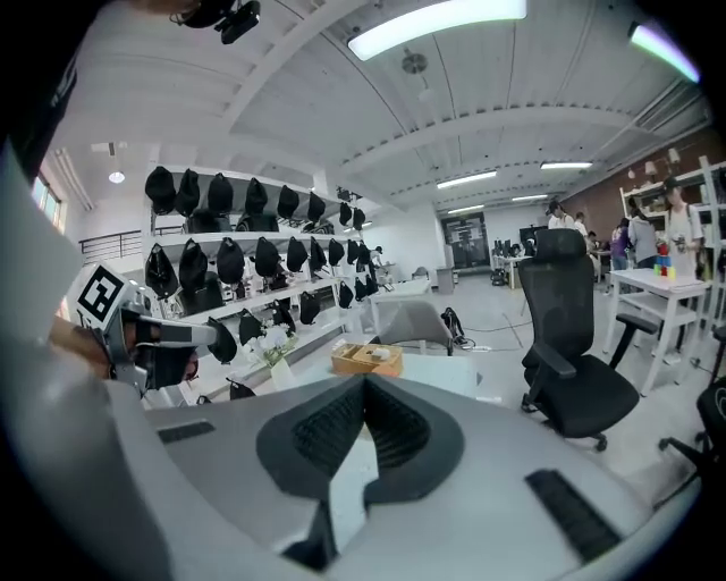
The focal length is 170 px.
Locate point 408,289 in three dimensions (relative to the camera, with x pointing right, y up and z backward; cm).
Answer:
(49.9, 1.7, -193.8)

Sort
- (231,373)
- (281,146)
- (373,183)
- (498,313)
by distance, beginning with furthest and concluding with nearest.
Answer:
1. (373,183)
2. (498,313)
3. (281,146)
4. (231,373)

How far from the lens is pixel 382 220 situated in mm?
5399

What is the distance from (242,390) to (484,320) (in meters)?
3.085

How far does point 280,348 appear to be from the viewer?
18.85 inches

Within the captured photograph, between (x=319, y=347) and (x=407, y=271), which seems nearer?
(x=319, y=347)

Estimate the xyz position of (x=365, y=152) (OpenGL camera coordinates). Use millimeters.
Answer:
(4, 2297, -2379)

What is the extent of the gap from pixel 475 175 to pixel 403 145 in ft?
5.450

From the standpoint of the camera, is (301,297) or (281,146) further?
(281,146)

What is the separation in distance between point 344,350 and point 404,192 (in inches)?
183.53

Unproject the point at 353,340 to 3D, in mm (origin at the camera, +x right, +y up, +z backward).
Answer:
(-172, -699, -2353)

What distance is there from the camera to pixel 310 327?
60.69 inches

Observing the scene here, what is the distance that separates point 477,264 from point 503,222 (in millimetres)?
1667

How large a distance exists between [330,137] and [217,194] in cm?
201.3

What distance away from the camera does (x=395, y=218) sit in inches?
205.00

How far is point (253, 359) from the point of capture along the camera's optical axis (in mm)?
476

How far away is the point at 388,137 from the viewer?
2065mm

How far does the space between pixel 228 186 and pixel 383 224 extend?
5.117m

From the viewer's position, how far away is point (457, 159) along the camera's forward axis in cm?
268.8

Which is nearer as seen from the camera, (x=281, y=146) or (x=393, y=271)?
(x=281, y=146)

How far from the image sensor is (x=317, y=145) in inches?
79.18

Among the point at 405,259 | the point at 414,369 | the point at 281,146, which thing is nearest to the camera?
the point at 414,369

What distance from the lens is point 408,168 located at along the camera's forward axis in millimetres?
3046
